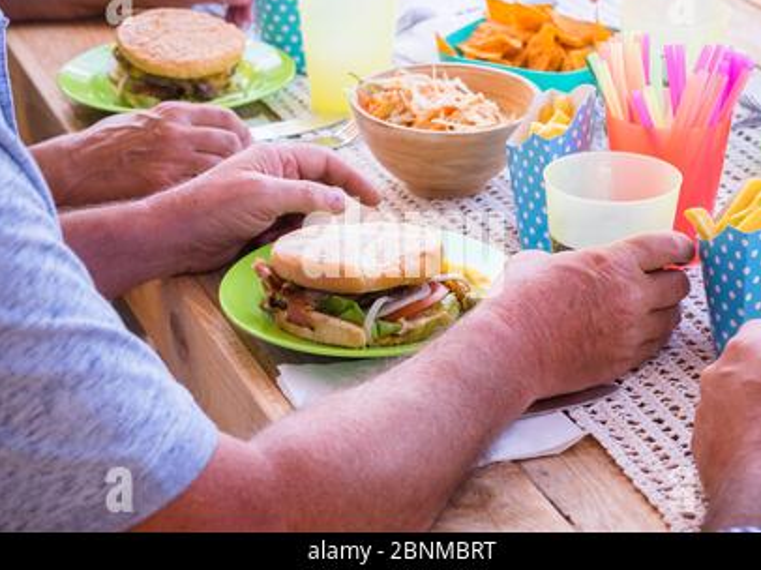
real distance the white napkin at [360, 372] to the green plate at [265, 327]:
3.0 inches
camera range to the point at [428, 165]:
55.6 inches
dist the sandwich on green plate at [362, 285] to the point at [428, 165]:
9.4 inches
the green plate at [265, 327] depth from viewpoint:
48.2 inches
